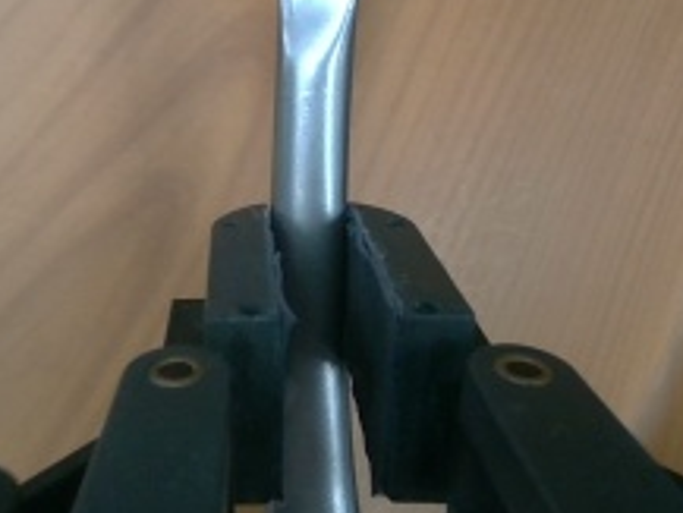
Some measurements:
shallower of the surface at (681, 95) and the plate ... plate not visible
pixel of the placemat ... not in the image
estimated depth of the surface at (36, 1) ... 126 mm
handle (x, y) ... (310, 152)
the surface at (26, 294) distance from lens ... 124 mm
